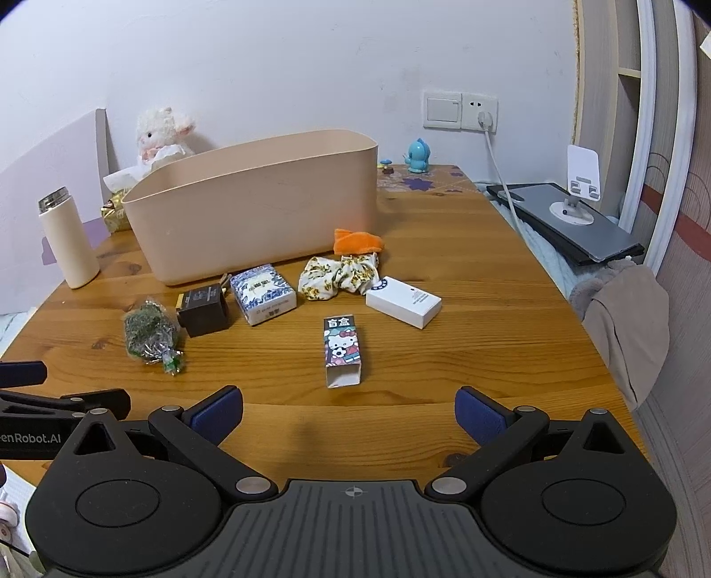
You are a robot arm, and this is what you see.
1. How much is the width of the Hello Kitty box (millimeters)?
23
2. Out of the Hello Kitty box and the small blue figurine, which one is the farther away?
small blue figurine
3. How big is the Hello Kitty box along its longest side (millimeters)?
52
